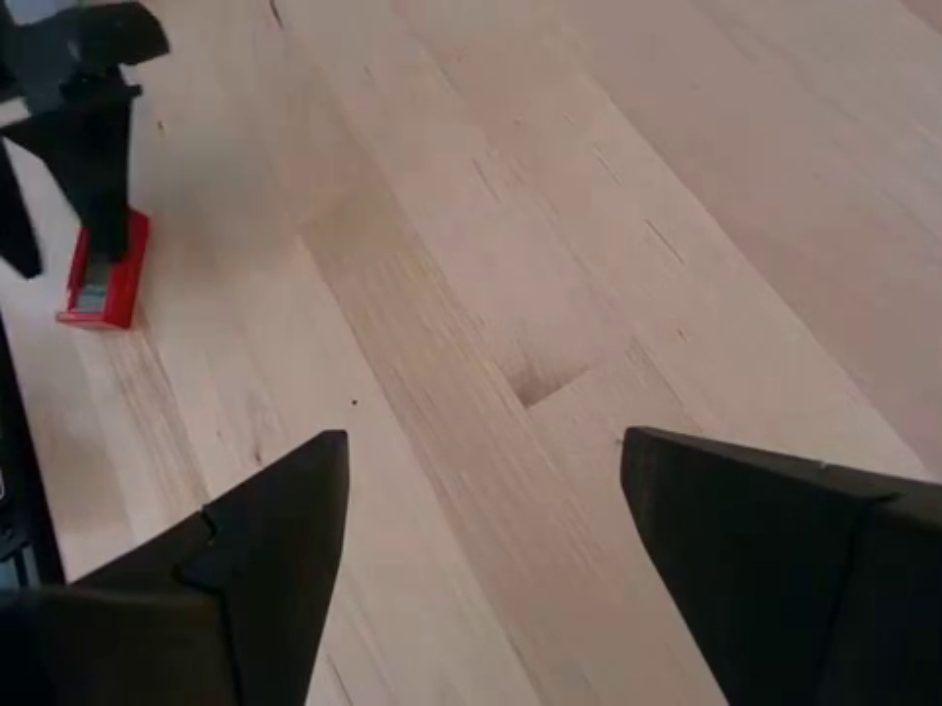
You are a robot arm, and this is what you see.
Operator: Along the approach vector, what's the offset from the TCP to the red charger block near (103, 291)? Answer in inches.
Robot: 8.5 in
Operator: The red charger block near (103, 291) is on the left or the right of the end effector?
Robot: left
